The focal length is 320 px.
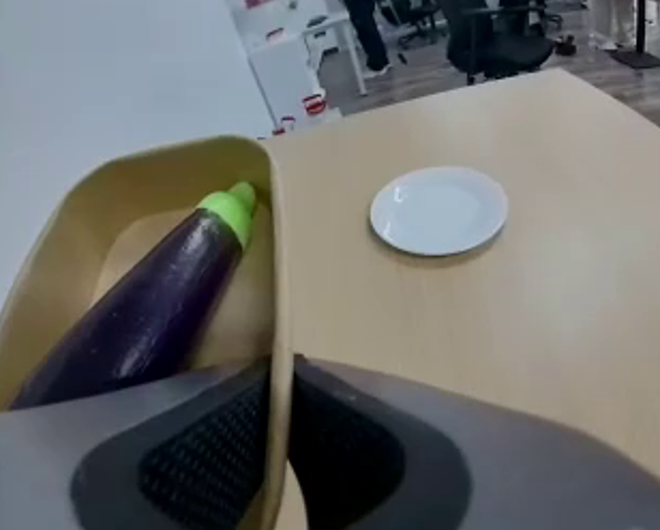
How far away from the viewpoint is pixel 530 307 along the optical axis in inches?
9.82

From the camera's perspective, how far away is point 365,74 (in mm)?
2964

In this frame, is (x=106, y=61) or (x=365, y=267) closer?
(x=365, y=267)

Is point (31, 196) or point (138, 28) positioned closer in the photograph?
point (31, 196)

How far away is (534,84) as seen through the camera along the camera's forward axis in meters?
0.494

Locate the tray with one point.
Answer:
[256, 284]

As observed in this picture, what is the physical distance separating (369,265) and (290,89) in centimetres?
157.7

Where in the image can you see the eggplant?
(138, 297)

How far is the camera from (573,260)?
0.261m

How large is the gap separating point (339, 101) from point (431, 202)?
2.717m

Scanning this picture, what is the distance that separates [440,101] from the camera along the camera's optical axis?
551 millimetres

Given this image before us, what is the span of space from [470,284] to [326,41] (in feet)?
16.215

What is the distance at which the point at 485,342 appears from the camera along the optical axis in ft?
0.803

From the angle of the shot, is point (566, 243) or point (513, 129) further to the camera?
point (513, 129)

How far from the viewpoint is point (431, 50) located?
3.066m

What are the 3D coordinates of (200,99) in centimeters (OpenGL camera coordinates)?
(-46.3, 58.3, -99.3)

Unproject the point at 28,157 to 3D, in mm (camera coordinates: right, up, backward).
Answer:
(-544, 168, -415)

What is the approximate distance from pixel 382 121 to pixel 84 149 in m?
0.628

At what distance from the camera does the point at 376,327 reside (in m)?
0.285

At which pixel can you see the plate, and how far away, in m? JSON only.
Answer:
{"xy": [436, 211], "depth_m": 0.350}
